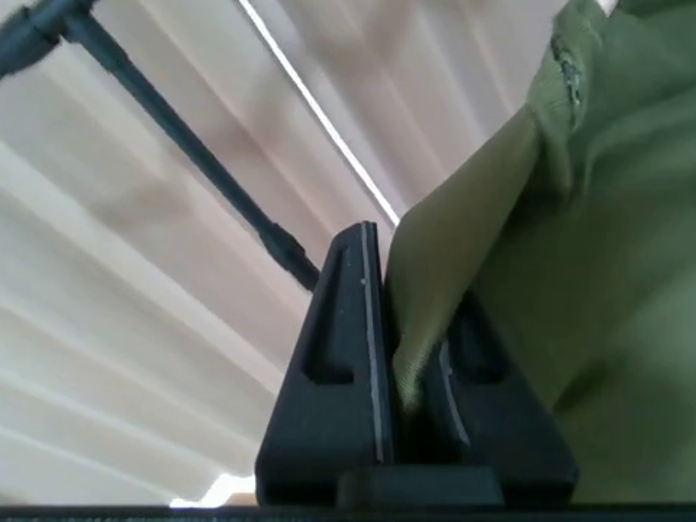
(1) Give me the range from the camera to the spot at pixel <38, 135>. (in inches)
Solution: about 26.6 in
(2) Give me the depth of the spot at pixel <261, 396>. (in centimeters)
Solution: about 117.4 cm
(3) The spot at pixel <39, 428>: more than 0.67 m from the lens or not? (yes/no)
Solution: yes
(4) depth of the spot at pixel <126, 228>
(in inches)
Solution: about 31.2 in
